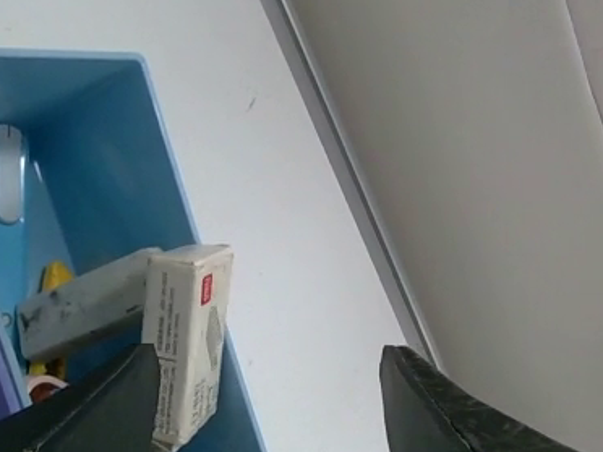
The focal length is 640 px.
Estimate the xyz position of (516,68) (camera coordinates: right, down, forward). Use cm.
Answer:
(13.3, -9.7, 40.5)

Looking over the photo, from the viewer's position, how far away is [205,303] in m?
0.187

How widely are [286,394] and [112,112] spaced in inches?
7.02

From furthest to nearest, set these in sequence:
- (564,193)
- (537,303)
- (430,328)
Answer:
1. (430,328)
2. (537,303)
3. (564,193)

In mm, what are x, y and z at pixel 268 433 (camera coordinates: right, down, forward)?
(-17, 103, 308)

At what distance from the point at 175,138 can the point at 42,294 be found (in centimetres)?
12.0

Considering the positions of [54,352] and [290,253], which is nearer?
[54,352]

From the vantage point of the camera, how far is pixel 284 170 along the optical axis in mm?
369

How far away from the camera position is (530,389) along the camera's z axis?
48.8 centimetres

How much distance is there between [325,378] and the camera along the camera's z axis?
35.4cm

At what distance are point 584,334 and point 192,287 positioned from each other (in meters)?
0.361

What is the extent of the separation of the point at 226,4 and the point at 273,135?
0.076 metres

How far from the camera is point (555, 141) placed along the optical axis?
1.345 ft

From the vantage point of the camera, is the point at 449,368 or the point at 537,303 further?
the point at 449,368

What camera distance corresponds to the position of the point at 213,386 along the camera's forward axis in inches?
7.78

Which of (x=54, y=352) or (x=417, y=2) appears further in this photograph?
(x=417, y=2)

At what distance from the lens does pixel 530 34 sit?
393 mm

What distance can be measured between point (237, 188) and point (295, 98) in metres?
0.090

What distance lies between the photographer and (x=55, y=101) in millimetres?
210

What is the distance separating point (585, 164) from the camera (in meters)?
0.405

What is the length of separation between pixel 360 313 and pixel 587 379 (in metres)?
0.196

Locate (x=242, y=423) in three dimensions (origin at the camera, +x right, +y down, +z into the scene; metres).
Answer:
(-0.020, 0.066, 0.206)

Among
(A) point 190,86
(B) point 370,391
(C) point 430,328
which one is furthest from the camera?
(C) point 430,328
